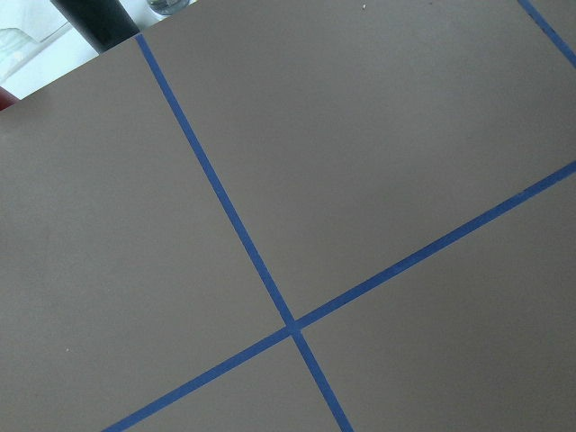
Next, the distance between point [168, 238] and point [373, 98]. I need it in mm.
Answer:
about 270 mm
What's the range from the camera to point [445, 299] in mm?
Answer:
about 403 mm
Give the depth of point [373, 98] relative to the camera. I need it in mm.
Answer:
about 462 mm
